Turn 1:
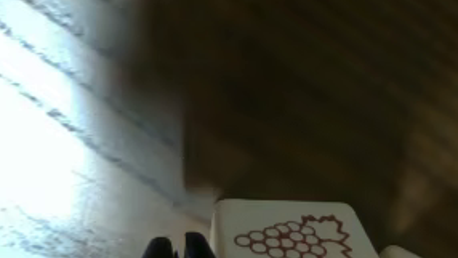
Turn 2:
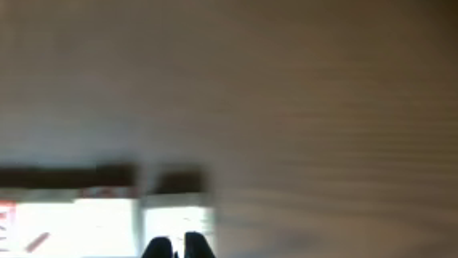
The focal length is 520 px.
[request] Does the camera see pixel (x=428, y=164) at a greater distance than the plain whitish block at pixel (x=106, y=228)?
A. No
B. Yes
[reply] B.
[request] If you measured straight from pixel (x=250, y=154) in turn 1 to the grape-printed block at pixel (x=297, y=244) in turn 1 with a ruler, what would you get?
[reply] 20 millimetres
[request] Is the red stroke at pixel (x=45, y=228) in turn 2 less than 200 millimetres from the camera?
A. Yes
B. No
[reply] B.
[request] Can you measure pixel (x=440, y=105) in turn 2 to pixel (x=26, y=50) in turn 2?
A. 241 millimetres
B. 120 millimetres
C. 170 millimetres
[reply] A.
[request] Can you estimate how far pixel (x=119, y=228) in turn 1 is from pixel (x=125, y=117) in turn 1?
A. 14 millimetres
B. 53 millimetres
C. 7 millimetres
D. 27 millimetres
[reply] D.
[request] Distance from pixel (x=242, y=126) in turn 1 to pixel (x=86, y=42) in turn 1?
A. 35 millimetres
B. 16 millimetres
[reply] A.
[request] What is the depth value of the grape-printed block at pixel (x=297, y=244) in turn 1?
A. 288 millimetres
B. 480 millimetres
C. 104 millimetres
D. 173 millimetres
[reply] C.
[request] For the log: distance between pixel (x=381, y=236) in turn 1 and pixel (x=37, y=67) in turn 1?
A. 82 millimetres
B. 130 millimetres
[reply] A.
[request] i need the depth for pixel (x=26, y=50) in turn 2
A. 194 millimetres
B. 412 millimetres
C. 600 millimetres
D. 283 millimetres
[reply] D.
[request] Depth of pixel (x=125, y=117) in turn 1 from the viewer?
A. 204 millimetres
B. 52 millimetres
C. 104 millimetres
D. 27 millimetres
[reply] C.
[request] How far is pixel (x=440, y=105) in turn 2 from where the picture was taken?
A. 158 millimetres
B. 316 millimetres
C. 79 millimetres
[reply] B.
